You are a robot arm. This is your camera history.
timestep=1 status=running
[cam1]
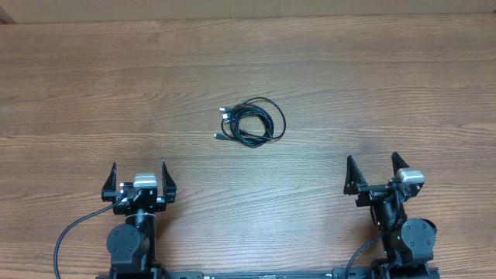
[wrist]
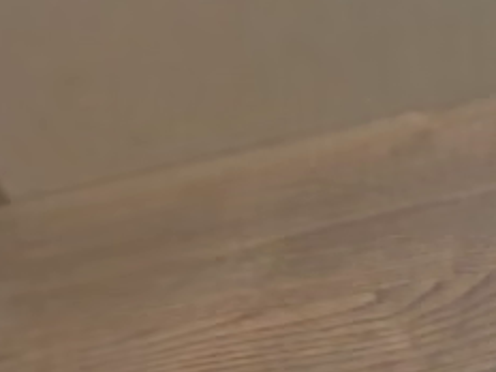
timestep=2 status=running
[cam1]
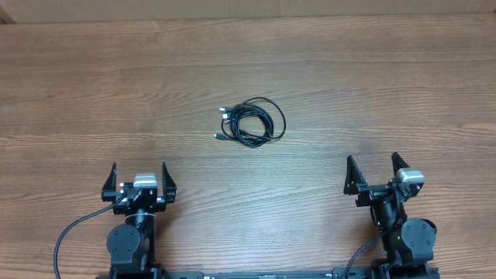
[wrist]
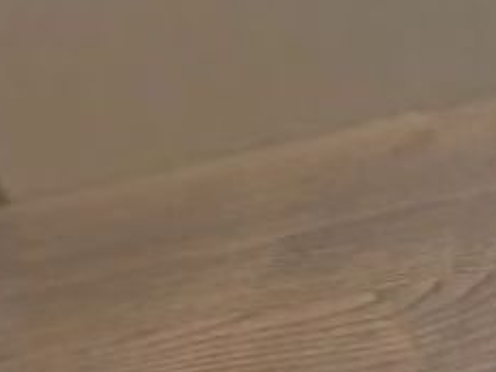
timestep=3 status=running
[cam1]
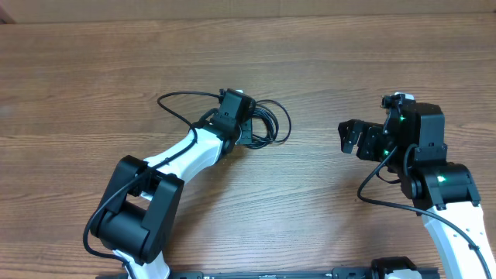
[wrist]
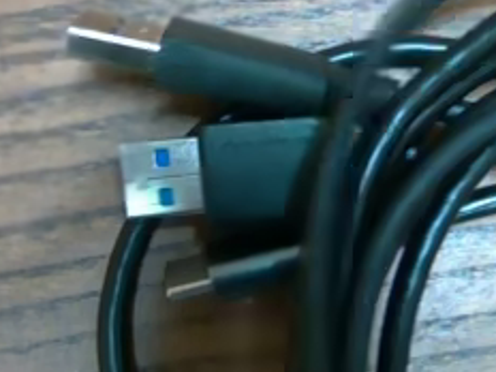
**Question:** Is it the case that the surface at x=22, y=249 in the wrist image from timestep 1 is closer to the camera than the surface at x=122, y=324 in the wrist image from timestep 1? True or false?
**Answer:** false

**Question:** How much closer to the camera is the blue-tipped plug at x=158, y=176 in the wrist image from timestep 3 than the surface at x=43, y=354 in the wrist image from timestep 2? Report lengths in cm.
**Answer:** 36.9 cm

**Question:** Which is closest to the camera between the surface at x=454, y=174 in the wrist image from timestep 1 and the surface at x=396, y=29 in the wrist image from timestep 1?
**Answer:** the surface at x=454, y=174 in the wrist image from timestep 1

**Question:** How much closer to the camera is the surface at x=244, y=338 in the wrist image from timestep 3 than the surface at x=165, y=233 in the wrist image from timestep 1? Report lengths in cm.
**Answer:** 45.1 cm

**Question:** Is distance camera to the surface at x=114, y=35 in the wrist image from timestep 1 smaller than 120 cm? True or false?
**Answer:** true

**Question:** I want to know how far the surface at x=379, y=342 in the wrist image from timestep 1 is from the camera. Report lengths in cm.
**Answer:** 36.0 cm

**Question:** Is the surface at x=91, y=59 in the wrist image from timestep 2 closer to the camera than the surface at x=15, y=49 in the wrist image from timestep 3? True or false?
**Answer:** false

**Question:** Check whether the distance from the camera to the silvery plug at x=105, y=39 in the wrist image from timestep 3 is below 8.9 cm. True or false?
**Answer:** false

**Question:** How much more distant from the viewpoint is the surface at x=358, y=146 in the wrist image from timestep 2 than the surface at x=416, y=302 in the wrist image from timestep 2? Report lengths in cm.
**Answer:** 20.2 cm

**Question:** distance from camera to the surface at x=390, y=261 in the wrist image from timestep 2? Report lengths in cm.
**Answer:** 42.0 cm

